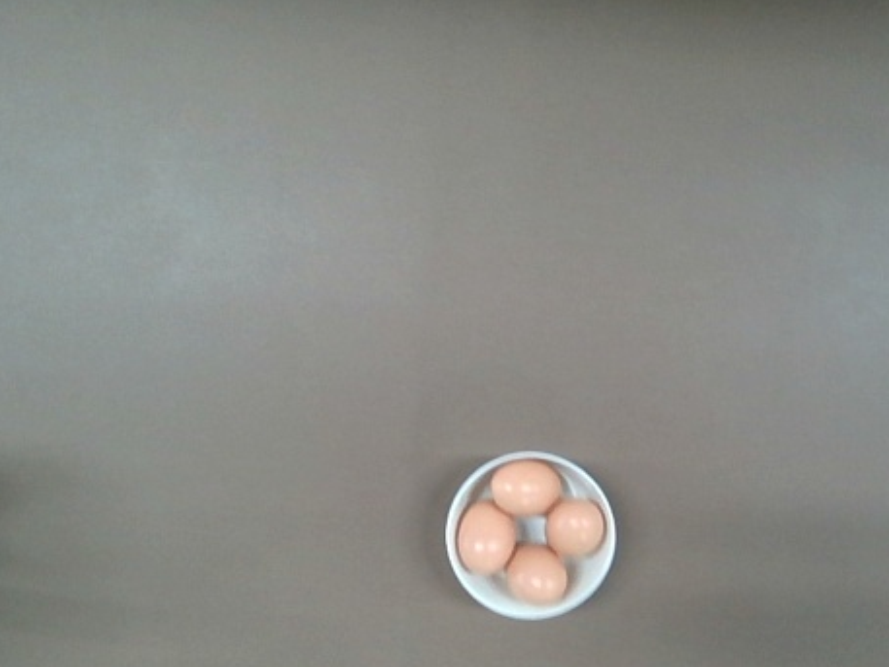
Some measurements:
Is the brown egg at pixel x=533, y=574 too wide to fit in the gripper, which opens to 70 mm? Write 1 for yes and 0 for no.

0

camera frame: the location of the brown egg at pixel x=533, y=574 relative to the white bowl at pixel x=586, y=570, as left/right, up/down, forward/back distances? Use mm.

38 to the left; 0 down; 13 back

